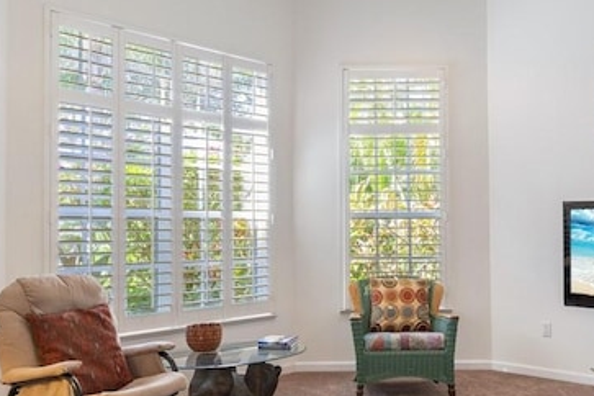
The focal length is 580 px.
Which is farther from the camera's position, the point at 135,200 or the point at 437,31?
the point at 437,31

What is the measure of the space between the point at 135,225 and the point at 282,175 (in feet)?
4.83

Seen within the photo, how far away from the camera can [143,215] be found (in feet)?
14.3

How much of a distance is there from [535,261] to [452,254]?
2.36 ft

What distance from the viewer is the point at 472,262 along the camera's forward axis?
5120 millimetres

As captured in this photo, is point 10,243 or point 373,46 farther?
point 373,46

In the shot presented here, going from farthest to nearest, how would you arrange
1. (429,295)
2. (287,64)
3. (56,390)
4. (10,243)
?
(287,64), (429,295), (10,243), (56,390)

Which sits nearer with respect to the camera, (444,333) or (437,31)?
(444,333)

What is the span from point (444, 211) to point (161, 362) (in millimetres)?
2907

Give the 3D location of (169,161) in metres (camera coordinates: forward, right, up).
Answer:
(4.56, -0.96, 0.27)

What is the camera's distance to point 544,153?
15.9 feet

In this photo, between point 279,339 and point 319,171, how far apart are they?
1.83 meters

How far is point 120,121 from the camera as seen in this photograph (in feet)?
14.1

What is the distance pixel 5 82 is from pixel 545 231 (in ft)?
13.6

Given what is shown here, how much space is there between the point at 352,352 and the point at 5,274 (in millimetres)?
2853

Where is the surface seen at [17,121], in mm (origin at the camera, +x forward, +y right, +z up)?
(3869, -1747, 466)

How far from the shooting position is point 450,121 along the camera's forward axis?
523 centimetres

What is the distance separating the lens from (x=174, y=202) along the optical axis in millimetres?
4558

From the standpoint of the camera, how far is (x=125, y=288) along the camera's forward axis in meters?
4.21

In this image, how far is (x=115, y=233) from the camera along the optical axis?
4199 millimetres

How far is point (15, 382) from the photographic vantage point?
2719 millimetres

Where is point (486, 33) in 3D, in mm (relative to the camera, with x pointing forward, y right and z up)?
(5271, 1723, 1478)

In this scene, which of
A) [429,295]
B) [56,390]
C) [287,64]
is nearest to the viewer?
[56,390]
